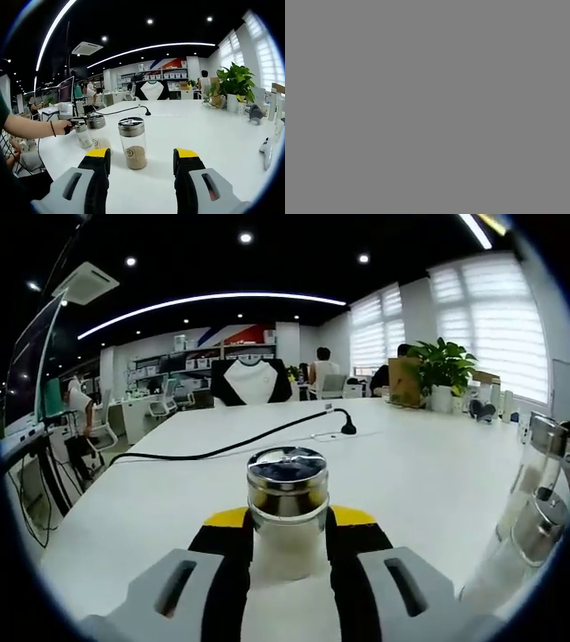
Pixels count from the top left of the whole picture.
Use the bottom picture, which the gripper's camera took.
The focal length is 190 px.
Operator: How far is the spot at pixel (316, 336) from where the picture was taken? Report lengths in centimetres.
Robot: roughly 516.0 centimetres
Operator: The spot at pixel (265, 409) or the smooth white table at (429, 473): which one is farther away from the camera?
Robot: the spot at pixel (265, 409)
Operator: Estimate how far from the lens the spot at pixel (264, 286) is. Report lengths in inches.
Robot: roughly 118.4 inches
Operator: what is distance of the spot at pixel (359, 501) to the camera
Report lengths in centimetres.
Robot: roughly 18.7 centimetres
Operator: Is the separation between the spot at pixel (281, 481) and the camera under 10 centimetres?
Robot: yep
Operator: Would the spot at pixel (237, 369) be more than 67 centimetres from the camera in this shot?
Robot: yep
